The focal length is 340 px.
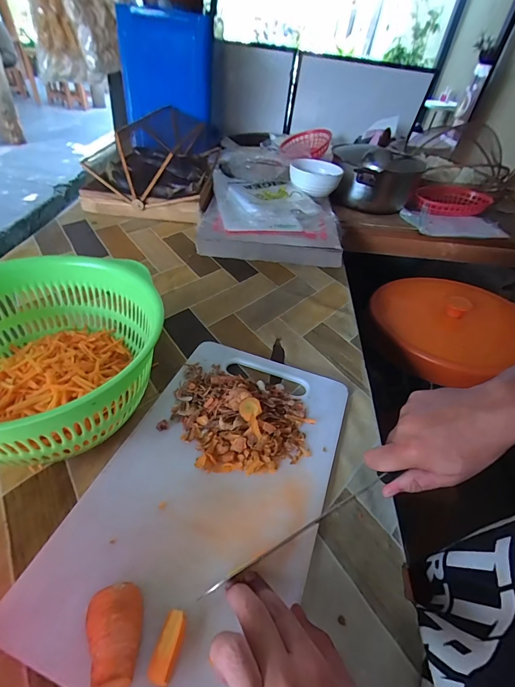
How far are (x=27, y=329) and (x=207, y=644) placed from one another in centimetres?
35.4

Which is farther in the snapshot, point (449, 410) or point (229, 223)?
point (229, 223)

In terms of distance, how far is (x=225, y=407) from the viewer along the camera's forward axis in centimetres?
36.6

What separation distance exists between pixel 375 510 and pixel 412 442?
85mm

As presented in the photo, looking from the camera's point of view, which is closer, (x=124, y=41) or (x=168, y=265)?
(x=168, y=265)

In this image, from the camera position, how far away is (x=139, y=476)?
31.3 centimetres

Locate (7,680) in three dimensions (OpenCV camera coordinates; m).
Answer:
(-0.160, 0.215, 0.219)

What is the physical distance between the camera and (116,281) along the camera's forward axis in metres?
0.374

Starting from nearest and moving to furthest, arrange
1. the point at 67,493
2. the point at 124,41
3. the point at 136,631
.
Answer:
the point at 136,631 < the point at 67,493 < the point at 124,41

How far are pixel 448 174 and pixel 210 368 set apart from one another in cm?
102.4

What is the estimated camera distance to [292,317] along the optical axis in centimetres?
53.5

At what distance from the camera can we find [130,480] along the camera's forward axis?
309 mm

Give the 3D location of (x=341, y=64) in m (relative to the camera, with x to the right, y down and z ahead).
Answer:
(0.247, -0.820, 1.004)

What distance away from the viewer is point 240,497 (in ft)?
1.025

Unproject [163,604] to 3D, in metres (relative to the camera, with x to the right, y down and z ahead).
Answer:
(-0.069, 0.190, 0.249)

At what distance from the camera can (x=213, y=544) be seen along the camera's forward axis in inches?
11.09

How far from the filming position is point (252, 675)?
18.4 cm

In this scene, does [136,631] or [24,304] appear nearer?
[136,631]

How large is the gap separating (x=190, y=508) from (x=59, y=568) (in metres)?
0.103

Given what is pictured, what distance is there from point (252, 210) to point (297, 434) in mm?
514

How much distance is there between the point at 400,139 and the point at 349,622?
3.852 feet

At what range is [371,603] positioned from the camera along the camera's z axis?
266 mm

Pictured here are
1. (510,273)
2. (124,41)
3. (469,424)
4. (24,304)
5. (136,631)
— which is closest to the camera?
(136,631)
